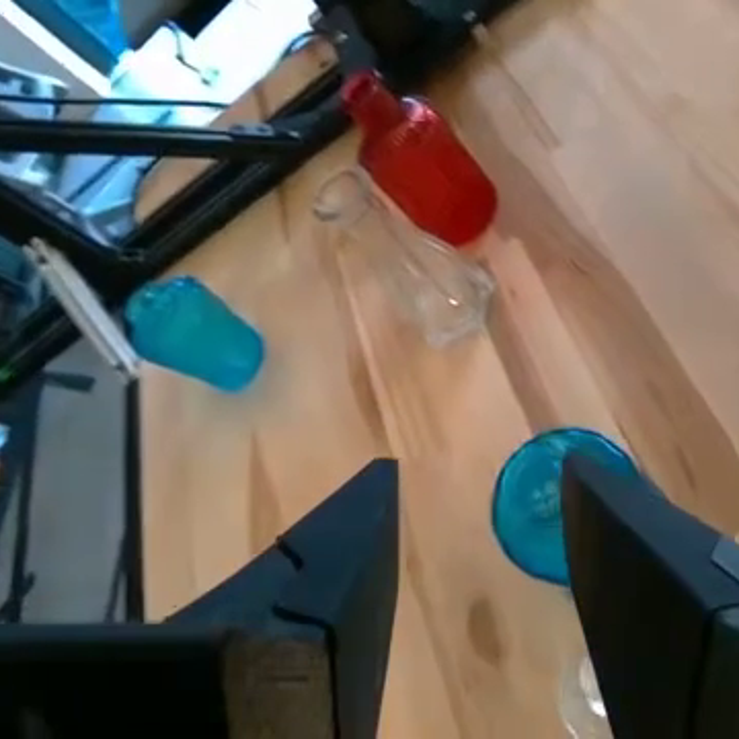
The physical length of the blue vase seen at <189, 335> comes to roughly 10 cm.
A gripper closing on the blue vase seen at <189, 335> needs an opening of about 6 cm.
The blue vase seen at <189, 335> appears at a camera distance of 48 cm.
